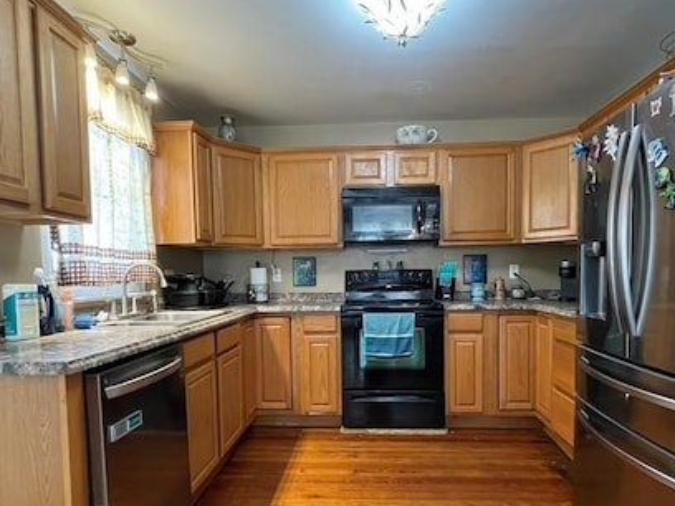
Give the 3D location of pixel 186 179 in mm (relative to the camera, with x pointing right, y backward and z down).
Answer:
(-1034, -3242, -488)

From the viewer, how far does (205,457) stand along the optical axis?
227cm

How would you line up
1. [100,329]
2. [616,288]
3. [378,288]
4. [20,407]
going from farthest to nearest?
[378,288] > [100,329] > [616,288] > [20,407]

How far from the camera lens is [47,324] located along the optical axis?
1964 millimetres

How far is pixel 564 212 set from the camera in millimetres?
3319

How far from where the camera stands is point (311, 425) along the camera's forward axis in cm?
335

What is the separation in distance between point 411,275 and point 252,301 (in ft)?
4.50

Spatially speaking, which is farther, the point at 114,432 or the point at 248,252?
the point at 248,252

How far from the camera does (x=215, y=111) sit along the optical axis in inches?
148

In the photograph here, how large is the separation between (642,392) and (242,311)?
236cm

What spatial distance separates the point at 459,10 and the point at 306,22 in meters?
0.75

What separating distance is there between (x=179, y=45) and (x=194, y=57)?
14 centimetres

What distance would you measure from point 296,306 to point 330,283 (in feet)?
2.05

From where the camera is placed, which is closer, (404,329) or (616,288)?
(616,288)

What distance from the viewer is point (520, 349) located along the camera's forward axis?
10.4 feet

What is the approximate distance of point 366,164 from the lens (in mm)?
3722

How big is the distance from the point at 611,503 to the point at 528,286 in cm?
246

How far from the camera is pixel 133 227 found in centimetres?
296

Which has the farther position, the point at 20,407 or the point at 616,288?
the point at 616,288

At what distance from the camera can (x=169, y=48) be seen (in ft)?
8.92

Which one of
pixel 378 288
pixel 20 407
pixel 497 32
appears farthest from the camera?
pixel 378 288

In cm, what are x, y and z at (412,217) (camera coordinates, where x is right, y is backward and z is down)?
(61, -362, -26)

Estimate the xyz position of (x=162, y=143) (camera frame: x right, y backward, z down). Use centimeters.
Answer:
(-119, -326, -73)
